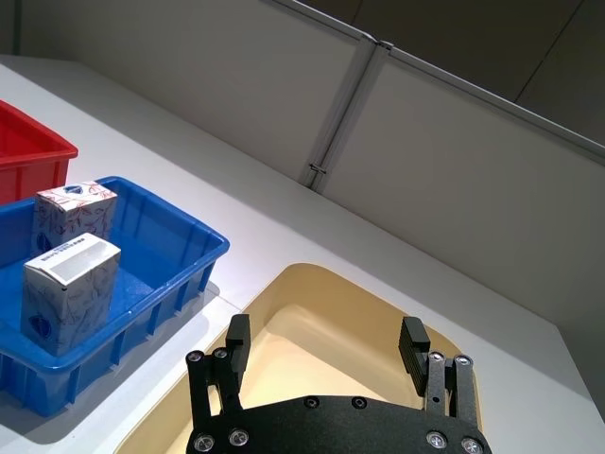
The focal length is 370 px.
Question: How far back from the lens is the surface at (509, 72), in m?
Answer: ~1.008 metres

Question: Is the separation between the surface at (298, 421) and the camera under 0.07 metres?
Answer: nope

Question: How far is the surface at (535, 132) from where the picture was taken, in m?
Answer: ~0.689 metres

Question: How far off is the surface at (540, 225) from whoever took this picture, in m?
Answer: ~0.758 metres

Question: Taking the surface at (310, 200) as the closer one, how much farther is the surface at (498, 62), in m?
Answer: ~0.192 metres

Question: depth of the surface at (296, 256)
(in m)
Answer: ~0.631 metres

